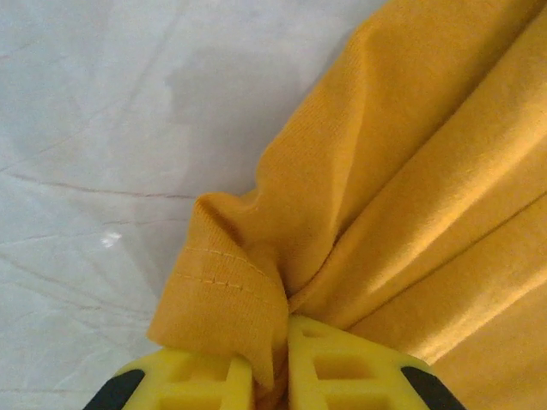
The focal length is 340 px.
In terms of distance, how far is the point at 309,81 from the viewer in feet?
0.26

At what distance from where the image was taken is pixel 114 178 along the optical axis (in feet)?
0.26

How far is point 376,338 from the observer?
0.294ft

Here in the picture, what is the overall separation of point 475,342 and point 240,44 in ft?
0.36

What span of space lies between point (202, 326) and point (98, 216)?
38 millimetres

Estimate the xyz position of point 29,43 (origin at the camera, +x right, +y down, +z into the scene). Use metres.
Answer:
(-0.051, -0.034, 0.069)

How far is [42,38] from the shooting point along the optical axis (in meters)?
0.07

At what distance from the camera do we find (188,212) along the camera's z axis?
0.272 ft

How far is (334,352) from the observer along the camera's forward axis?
0.07 meters

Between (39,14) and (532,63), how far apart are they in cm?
10.7

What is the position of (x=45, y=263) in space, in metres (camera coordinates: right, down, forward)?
(-0.057, 0.015, 0.082)

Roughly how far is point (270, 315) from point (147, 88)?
5.5 cm

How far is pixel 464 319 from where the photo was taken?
0.09m

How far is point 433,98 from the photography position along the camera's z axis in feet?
0.26

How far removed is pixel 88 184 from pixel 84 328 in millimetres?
39

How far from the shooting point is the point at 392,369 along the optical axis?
0.206 feet

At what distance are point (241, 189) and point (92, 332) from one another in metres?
0.06

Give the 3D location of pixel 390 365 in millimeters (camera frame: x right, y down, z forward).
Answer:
(22, 31, 64)
